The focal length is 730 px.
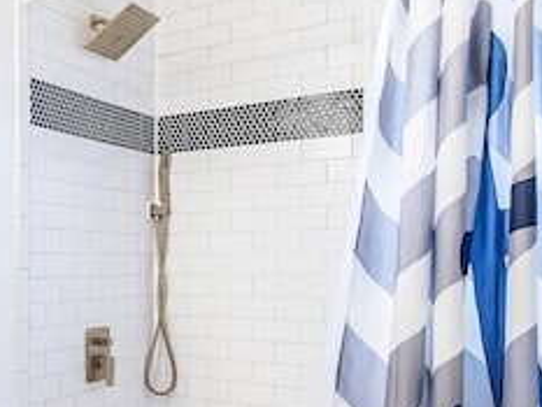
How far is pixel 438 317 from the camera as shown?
1.67 meters

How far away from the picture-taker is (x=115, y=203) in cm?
275

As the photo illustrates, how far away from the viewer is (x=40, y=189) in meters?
2.31

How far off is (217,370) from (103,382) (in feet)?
1.59

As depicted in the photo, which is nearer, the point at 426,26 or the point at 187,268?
the point at 426,26

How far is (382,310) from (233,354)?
122 centimetres

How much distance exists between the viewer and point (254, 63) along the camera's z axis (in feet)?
9.57

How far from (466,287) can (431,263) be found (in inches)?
3.3

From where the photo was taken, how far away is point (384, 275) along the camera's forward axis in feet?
5.80

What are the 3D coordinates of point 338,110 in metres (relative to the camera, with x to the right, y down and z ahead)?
(0.21, -0.32, 2.78)

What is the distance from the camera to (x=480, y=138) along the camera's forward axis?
5.76 ft

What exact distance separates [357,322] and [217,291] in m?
1.21

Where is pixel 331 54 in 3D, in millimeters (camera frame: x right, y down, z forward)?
(189, -522, 2808)

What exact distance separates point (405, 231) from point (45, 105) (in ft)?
4.17

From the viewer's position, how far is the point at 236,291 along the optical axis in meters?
2.87

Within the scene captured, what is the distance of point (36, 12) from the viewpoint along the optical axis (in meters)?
2.34

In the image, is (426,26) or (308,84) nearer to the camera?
(426,26)

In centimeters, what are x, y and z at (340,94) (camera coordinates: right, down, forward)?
(22, -38, 278)

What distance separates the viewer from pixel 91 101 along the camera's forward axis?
8.60 ft

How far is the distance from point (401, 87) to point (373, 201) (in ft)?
0.89

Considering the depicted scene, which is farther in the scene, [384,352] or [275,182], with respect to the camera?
[275,182]
